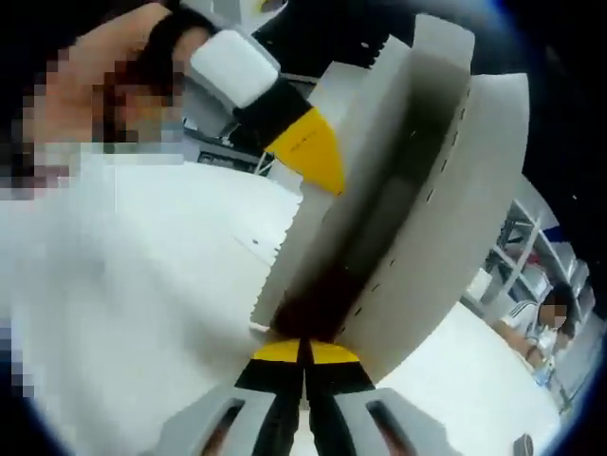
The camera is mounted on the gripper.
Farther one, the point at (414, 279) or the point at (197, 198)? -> The point at (197, 198), I'd say.
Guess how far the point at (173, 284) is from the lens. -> It's about 14.8 cm away.
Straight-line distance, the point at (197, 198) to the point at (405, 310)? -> Straight line: 37.5 cm.
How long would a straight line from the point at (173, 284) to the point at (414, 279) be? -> About 18.1 cm, straight-line.
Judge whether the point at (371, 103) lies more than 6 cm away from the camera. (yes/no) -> Yes.
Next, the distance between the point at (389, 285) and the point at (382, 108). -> About 10.5 cm, straight-line.
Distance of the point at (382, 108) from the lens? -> Close to 9.5 cm.
